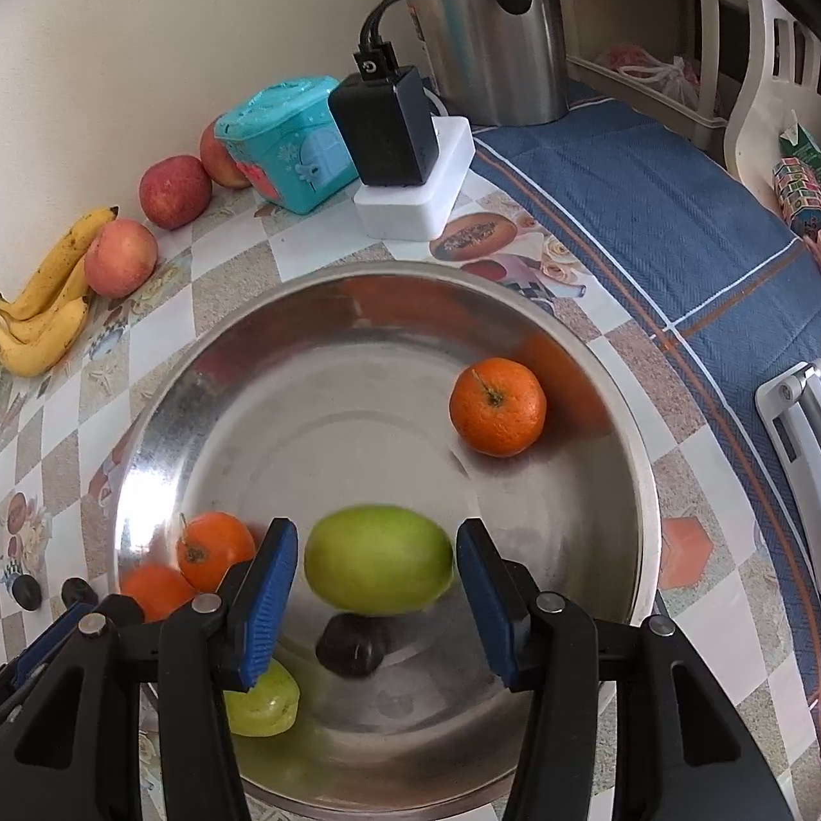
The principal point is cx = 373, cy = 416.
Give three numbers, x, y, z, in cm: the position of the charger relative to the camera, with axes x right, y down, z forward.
[0.4, -15.2, 14.2]
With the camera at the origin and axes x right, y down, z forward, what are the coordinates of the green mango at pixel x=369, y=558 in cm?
[-0.1, 3.7, 10.9]
